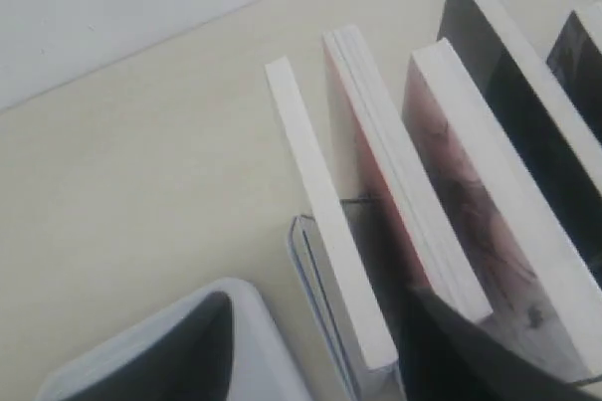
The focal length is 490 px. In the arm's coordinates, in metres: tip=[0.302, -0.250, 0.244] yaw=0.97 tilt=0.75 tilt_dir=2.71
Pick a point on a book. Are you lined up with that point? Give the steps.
Book: pixel (553, 317)
Where the gripper would land if it went straight down: (372, 391)
Offset right in the image ≈ 0.071 m
Offset up in the image ≈ 0.016 m
Image right, in the arm's axes = (cos(yaw), sin(yaw)) = (cos(0.97), sin(0.97)) = (0.565, 0.825)
Image up, in the arm's axes = (-sin(yaw), cos(yaw)) = (-0.825, 0.565)
Move = offset right · image right + offset up · image up = 0.071 · (0.565, 0.825) + 0.016 · (-0.825, 0.565) = (0.027, 0.068) m
Target = tip + move = (0.302, -0.250) + (0.027, 0.068) = (0.329, -0.182) m
Distance to move = √(0.027² + 0.068²) = 0.073 m
Lined up (within 0.02 m)? 0.073 ≥ 0.02, so no
